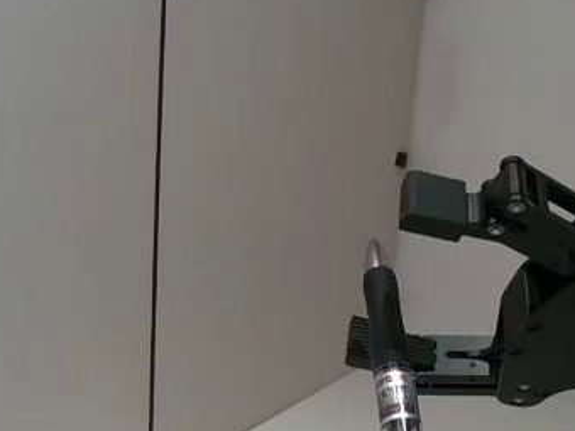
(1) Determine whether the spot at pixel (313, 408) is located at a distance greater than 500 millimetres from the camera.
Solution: yep
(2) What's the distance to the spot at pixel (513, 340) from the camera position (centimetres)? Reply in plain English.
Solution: Seen from the camera, the spot at pixel (513, 340) lies at a depth of 21.9 centimetres.
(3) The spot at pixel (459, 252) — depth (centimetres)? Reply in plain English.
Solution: Seen from the camera, the spot at pixel (459, 252) lies at a depth of 78.8 centimetres.
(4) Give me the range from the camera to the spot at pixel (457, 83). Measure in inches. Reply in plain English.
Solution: The spot at pixel (457, 83) lies at roughly 30.4 inches from the camera.
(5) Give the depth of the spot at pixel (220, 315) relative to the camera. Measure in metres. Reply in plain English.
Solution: The z-distance from the camera to the spot at pixel (220, 315) is 0.568 metres.
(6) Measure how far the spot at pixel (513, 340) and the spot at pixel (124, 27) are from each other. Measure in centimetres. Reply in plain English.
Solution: The spot at pixel (513, 340) and the spot at pixel (124, 27) sit about 33.4 centimetres from each other.
